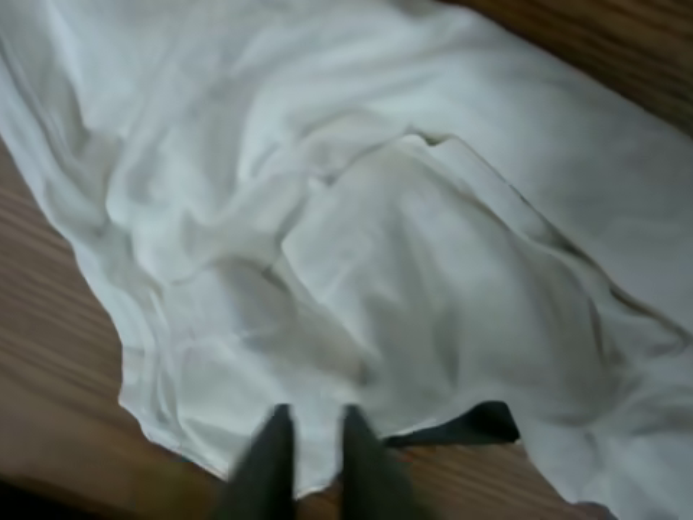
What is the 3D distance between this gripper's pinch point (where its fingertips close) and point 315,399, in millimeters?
68

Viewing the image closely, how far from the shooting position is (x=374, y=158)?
5.65 inches

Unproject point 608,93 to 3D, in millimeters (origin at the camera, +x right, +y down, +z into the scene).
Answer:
(69, -44, 127)

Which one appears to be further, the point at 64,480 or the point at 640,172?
the point at 64,480

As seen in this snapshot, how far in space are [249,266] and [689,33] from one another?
138 mm

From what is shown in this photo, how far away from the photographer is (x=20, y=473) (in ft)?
0.930

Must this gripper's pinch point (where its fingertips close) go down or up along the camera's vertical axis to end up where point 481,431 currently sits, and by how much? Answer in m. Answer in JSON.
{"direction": "down", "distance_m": 0.032}

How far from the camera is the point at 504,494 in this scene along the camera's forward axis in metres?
0.235

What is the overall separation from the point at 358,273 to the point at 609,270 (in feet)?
0.255

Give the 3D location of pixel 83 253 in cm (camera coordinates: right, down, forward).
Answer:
(-9.8, -0.2, 16.8)

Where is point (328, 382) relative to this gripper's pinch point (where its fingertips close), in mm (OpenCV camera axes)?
(0, 7, 64)

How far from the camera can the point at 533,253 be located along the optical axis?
14.9 cm

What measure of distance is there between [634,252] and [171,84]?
0.487 feet

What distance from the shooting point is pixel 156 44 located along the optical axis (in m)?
0.133

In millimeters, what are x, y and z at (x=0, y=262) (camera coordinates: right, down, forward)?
(-146, 1, 188)

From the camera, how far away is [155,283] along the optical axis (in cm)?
17.1

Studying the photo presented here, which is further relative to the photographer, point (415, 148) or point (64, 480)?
point (64, 480)

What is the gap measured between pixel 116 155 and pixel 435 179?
0.346ft

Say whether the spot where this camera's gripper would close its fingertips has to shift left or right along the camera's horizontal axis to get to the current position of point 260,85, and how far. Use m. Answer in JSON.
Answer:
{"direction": "left", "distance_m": 0.019}

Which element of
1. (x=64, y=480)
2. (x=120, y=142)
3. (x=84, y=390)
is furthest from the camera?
(x=64, y=480)

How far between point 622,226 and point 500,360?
2.18 inches

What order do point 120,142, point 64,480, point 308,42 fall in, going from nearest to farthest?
point 308,42, point 120,142, point 64,480

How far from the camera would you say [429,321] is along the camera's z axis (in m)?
0.155

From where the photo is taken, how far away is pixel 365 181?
0.144 meters

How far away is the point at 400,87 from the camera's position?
0.131m

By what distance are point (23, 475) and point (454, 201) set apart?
318mm
